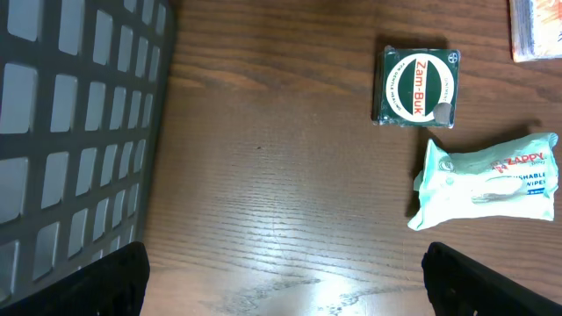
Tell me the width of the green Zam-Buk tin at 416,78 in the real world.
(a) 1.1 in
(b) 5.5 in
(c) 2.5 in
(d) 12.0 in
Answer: (c) 2.5 in
